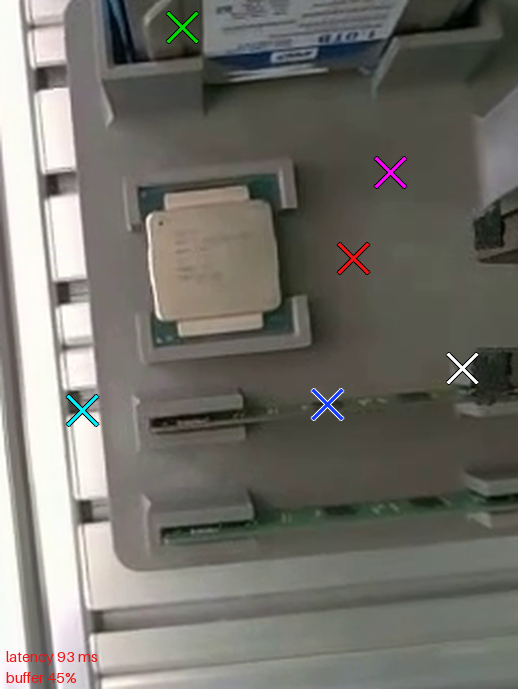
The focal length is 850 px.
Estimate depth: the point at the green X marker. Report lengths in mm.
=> About 244 mm.
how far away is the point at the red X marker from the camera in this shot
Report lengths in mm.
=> About 301 mm.
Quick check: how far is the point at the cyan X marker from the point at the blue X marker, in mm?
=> About 89 mm.
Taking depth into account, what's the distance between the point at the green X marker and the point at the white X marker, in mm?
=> About 148 mm.
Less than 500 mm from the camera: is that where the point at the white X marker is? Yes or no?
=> Yes.
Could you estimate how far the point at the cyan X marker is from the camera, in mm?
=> About 306 mm.
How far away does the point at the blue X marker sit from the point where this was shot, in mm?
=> About 295 mm.
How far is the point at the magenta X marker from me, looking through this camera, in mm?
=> About 303 mm.
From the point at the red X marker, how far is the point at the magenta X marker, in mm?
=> About 33 mm.
